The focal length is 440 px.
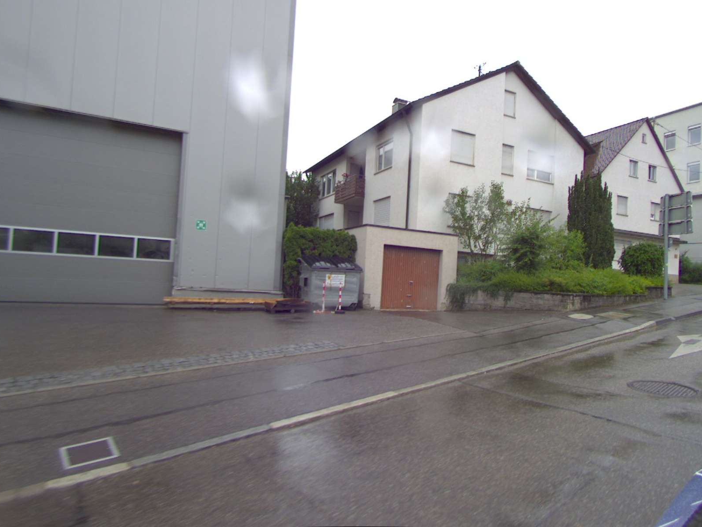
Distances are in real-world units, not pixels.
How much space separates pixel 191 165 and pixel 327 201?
15.6 meters

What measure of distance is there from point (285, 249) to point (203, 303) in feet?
9.80

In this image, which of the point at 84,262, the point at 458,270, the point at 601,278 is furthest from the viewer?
the point at 458,270

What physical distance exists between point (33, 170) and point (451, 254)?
13.0 m

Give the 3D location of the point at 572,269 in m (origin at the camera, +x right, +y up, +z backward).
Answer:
(7.69, -0.21, -14.92)

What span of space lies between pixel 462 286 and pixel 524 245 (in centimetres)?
249

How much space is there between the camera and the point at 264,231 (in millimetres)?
13901

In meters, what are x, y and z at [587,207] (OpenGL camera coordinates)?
(10.99, 2.48, -19.95)

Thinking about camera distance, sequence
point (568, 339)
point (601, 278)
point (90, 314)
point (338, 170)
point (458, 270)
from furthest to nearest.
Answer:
point (338, 170), point (458, 270), point (601, 278), point (90, 314), point (568, 339)

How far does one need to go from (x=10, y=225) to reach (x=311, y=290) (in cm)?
809

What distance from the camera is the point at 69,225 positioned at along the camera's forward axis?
40.1ft

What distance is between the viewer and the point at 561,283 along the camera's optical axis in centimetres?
1303

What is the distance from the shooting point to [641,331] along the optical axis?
1008 cm

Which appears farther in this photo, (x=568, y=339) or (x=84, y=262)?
(x=84, y=262)

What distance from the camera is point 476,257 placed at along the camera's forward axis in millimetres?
17423

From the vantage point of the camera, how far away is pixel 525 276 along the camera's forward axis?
45.1 ft

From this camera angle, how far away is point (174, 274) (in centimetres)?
1287

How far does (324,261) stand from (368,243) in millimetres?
1952

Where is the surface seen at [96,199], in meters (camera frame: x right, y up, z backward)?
(-7.17, 1.74, -12.43)

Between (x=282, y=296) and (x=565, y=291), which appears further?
(x=282, y=296)

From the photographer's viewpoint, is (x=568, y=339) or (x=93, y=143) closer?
(x=568, y=339)

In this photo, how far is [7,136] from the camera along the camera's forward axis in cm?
1163

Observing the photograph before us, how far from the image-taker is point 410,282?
15.3 meters
